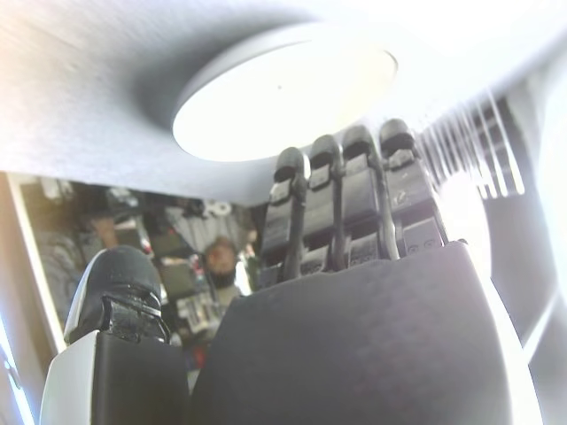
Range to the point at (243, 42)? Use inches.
6.3 inches
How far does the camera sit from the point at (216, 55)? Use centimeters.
16.6 centimeters
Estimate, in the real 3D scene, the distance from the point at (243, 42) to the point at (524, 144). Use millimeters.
543 millimeters
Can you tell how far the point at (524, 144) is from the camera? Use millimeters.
486 millimeters
